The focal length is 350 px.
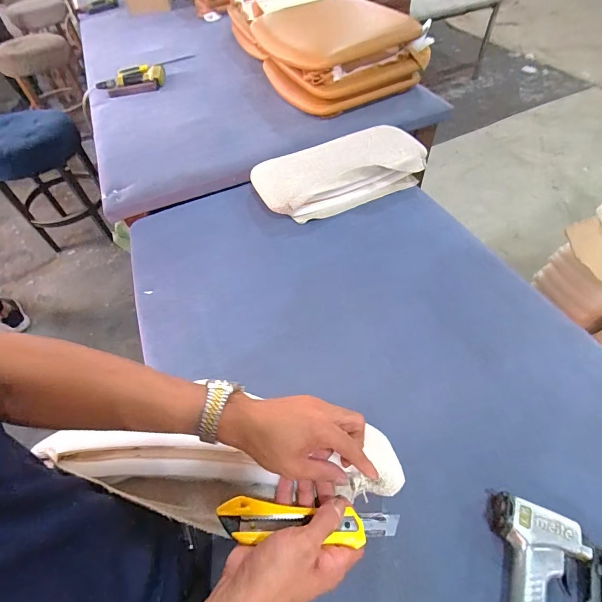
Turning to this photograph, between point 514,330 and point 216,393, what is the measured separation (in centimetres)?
57.7

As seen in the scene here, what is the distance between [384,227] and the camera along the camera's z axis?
0.822 metres

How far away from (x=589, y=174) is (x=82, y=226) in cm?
280.5

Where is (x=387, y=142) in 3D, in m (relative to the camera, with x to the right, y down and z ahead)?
(0.220, -0.405, 0.888)

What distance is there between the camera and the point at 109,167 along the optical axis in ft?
3.367

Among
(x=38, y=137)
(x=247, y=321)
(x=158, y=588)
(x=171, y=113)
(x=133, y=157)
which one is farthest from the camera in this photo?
(x=38, y=137)

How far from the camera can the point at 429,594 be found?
17.22 inches

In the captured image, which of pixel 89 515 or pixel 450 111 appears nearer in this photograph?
pixel 89 515

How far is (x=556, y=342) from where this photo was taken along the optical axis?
2.071ft

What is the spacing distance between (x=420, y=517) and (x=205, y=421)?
1.217 feet

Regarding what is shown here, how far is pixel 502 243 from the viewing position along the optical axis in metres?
1.813

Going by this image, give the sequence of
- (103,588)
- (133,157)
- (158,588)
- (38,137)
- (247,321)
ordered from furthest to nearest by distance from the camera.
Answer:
(38,137) → (133,157) → (247,321) → (158,588) → (103,588)

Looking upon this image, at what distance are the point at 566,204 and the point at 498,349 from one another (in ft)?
5.209

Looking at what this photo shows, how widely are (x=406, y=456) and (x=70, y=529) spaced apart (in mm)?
450

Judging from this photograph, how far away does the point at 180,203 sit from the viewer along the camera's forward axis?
0.953 meters

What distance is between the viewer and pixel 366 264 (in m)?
0.759

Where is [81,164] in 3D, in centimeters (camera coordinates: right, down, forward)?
(-131.2, -81.5, 207.7)

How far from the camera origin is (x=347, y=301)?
70.5cm

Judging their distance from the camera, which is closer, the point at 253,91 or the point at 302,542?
the point at 302,542

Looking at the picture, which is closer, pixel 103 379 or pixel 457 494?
pixel 103 379

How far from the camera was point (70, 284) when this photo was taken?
190.3 centimetres

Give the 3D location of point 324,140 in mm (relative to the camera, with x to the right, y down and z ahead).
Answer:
(69, -474, 1026)

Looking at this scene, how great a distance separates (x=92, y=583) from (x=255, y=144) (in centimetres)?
104.3
